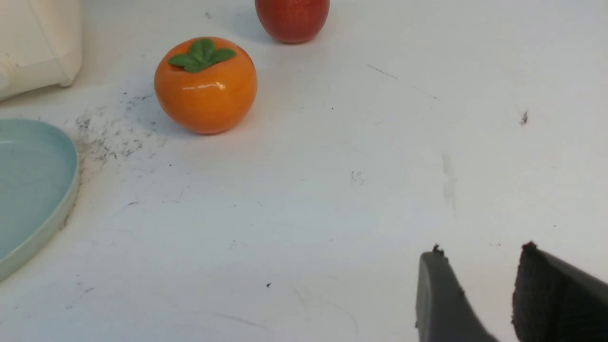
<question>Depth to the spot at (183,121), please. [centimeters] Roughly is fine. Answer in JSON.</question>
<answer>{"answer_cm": 36}</answer>
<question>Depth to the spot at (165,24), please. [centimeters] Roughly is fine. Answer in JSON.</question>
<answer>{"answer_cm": 55}</answer>
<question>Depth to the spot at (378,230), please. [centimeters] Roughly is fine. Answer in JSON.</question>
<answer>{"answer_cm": 29}</answer>
